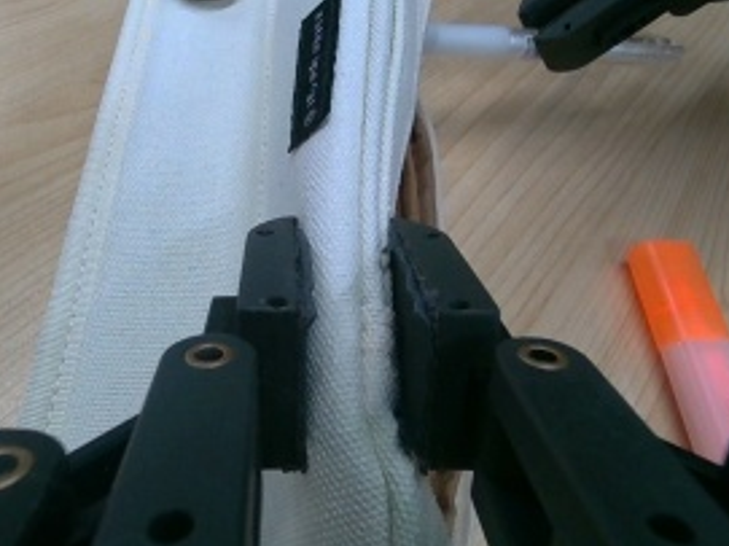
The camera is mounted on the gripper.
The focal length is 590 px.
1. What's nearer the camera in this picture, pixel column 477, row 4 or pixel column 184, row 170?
Pixel column 184, row 170
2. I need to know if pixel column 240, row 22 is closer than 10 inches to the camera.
Yes
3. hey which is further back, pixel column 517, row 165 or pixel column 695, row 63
Pixel column 695, row 63
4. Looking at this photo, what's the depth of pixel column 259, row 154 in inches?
7.4 inches
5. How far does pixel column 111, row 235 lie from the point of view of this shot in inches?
6.8 inches
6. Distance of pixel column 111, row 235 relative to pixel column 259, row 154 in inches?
2.1 inches
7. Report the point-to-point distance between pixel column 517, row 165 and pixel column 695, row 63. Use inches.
5.7 inches
